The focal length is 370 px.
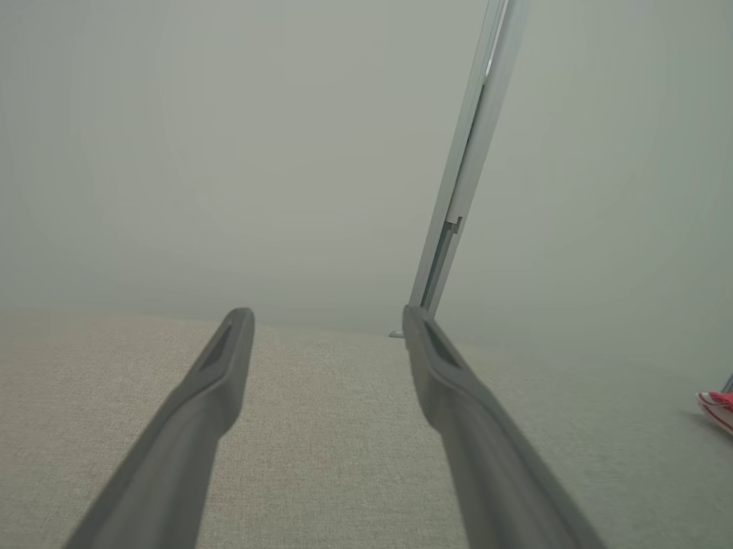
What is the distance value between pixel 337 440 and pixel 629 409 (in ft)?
1.173

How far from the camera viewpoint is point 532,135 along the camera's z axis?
732mm

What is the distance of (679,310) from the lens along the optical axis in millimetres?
941

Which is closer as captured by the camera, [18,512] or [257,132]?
[18,512]

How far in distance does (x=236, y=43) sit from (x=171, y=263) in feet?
1.270

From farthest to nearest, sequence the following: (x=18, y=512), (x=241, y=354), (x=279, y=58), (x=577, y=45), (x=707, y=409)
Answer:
1. (x=577, y=45)
2. (x=279, y=58)
3. (x=707, y=409)
4. (x=18, y=512)
5. (x=241, y=354)

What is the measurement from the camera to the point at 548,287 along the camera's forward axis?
85.8 cm

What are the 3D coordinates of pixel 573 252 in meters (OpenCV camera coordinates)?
(0.439, -0.047, 0.836)

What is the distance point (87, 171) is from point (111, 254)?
146mm

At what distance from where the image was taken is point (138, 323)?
41.3 cm

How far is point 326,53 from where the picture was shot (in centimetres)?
61.1

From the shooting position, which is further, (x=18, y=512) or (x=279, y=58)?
(x=279, y=58)

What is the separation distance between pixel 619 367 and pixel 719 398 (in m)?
0.137

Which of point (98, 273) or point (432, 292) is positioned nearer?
point (98, 273)

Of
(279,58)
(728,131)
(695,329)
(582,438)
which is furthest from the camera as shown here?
(695,329)

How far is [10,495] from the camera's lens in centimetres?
19.0

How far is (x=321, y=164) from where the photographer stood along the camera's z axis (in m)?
0.669

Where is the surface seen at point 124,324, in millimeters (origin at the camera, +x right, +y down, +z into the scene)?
(-279, 57, 403)

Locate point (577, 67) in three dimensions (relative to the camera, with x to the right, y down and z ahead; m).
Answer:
(0.375, -0.370, 0.702)

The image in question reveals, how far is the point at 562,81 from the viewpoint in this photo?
706 millimetres

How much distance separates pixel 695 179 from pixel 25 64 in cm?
124.5

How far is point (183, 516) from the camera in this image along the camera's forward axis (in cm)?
5.8

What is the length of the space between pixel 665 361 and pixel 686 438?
2.399ft
